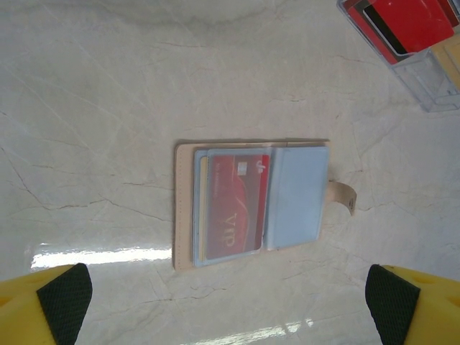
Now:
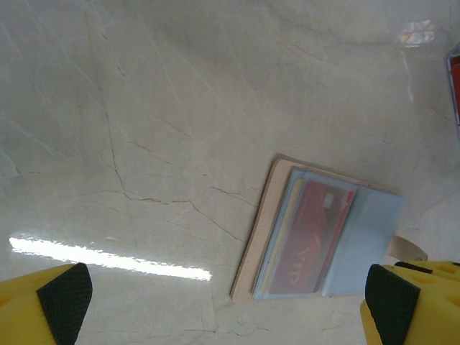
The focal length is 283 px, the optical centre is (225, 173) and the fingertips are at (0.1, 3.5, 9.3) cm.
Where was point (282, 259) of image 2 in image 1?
[210, 229]
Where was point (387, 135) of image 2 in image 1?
[295, 94]
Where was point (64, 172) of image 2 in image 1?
out of view
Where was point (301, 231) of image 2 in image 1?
[222, 201]
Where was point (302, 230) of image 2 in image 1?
[223, 200]
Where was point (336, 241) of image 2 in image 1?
[265, 201]
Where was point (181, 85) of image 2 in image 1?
[61, 108]
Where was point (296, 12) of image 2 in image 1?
[152, 12]
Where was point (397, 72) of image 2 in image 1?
[286, 34]
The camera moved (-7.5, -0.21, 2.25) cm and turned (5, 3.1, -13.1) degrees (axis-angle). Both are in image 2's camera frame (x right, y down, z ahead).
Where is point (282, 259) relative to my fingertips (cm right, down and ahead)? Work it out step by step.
In image 1: (210, 229)
Lens distortion: small
With the camera's turn undone = (210, 229) rotated by (-5, -3.1, 13.1) degrees = (179, 249)
Parallax in x = 179 - 282 = -103 px
Pixels from centre = 179 - 225 = -46 px
Depth = (focal length * move right - pixels from centre * move ahead) / parallax = (283 * (-7.5) - (-46) * 2.25) / (-103) = (-2122.5 - (-103.5)) / (-103) = -2019 / (-103) = 19.6 cm
Right of the camera = (x - centre x) * depth / focal length = (282 - 225) * 19.6 / 283 = 3.9 cm
Down from the camera = (y - centre y) * depth / focal length = (259 - 173) * 19.6 / 283 = 6.0 cm
Offset = (right, down, depth) - fingertips = (3.9, 6.0, 19.6) - (0.1, 3.5, 9.3) = (3.8, 2.5, 10.3) cm
Is that point where the fingertips would close? no
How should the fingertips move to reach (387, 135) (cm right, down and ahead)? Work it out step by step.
In image 1: (295, 94)
Lens distortion: small
With the camera's turn undone = (295, 94) rotated by (-5, -3.1, 13.1) degrees = (291, 136)
Parallax in x = 291 - 387 = -96 px
Pixels from centre = 291 - 225 = 66 px
Depth = (focal length * move right - pixels from centre * move ahead) / parallax = (283 * (-7.5) - 66 * 2.25) / (-96) = (-2122.5 - 148.5) / (-96) = -2271 / (-96) = 23.7 cm
Right of the camera = (x - centre x) * depth / focal length = (387 - 225) * 23.7 / 283 = 13.6 cm
Down from the camera = (y - centre y) * depth / focal length = (135 - 173) * 23.7 / 283 = -3.2 cm
Offset = (right, down, depth) - fingertips = (13.6, -3.2, 23.7) - (0.1, 3.5, 9.3) = (13.5, -6.7, 14.4) cm
Is that point where the fingertips would close? no
